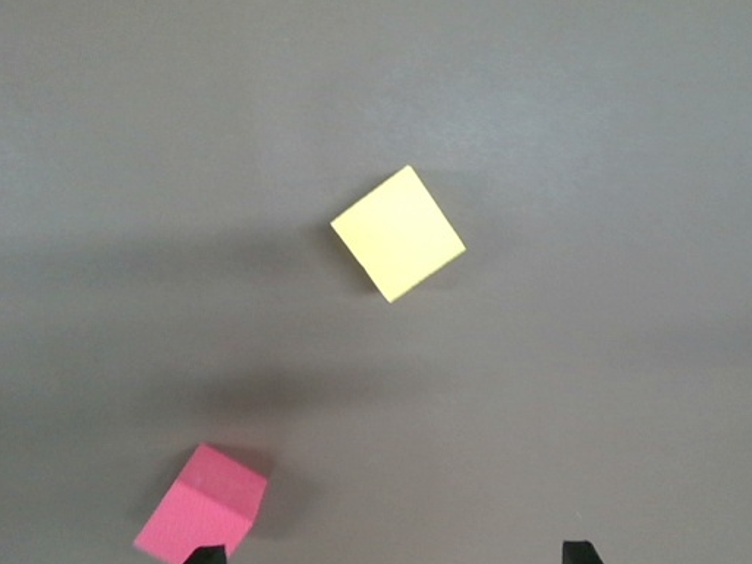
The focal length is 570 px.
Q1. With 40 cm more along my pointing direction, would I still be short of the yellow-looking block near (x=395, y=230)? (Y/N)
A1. N

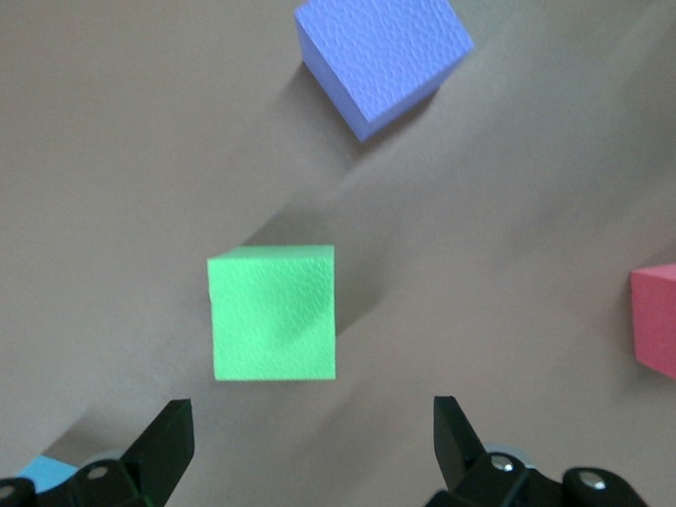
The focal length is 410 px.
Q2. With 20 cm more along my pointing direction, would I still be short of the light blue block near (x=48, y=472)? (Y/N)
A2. N

